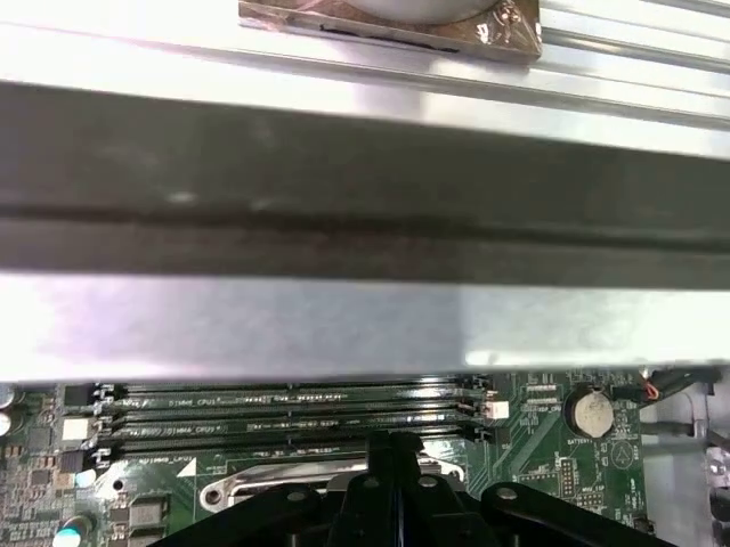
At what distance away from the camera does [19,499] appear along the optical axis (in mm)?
150

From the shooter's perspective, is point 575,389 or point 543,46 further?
point 543,46

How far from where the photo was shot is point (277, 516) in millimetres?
95

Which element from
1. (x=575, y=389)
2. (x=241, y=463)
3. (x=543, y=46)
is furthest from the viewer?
(x=543, y=46)

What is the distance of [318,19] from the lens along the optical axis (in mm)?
216

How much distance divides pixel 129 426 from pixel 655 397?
208 millimetres

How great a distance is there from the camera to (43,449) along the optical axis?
153 mm

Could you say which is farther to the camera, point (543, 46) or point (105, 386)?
point (543, 46)

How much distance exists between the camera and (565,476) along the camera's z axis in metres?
0.20

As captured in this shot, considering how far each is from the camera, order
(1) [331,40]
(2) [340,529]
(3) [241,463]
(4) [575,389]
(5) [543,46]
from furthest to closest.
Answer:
(5) [543,46] → (1) [331,40] → (4) [575,389] → (3) [241,463] → (2) [340,529]

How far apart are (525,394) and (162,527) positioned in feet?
0.50

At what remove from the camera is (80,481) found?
147mm

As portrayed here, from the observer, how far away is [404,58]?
231 millimetres

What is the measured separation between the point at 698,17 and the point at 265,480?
0.37 m

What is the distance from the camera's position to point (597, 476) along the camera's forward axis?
0.659 ft

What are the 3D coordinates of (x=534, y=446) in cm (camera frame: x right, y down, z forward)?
(7.5, 7.3, 19.5)

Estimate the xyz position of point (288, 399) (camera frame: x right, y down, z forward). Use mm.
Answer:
(-28, 46, 172)

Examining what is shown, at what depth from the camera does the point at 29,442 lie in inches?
5.99

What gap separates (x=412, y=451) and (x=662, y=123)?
259mm

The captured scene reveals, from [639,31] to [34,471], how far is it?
37.2cm

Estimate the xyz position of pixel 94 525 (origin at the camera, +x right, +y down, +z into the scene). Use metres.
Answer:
(-0.092, 0.085, 0.154)

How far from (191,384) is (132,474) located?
0.04 m

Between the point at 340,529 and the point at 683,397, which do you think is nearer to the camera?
the point at 340,529
